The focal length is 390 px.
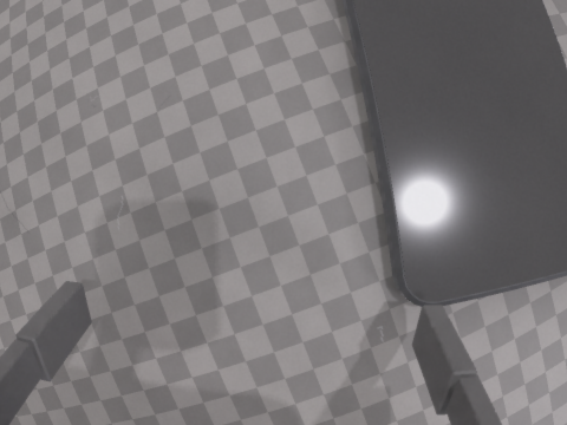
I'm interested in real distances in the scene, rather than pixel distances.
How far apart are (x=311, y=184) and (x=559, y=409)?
0.118 meters

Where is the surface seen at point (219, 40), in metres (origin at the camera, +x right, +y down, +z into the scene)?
(-0.021, -0.054, 0.114)

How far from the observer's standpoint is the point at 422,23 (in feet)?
0.337

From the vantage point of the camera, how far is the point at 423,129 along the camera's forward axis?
10.1 cm

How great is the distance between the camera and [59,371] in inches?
4.37

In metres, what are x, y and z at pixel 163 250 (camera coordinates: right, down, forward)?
(-0.035, 0.011, 0.111)

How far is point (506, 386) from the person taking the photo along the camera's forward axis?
0.338ft

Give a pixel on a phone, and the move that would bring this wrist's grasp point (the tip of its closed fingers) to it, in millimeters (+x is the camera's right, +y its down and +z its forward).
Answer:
(474,145), offset (63, -45, 8)

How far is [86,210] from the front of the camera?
0.113m

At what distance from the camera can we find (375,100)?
102 millimetres

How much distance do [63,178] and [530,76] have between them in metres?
0.154

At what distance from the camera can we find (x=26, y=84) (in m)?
0.118

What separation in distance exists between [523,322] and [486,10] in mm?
101

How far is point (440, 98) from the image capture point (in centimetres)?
10.1

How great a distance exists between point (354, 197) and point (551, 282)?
2.82 inches
